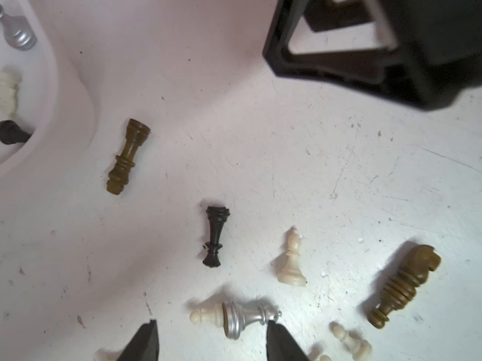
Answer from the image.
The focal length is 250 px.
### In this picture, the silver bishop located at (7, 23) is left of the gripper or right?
left

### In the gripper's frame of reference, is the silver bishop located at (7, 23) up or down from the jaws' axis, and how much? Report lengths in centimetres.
up by 11.2 cm

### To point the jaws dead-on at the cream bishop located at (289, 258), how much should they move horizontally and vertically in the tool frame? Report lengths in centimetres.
right by 6.0 cm, then down by 3.7 cm

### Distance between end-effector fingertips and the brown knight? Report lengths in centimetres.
15.0 cm

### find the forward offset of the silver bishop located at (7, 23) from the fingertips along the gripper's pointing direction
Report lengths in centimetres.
17.0 cm

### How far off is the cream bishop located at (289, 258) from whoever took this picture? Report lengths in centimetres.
18.8 cm

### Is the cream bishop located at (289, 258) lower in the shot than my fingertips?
no

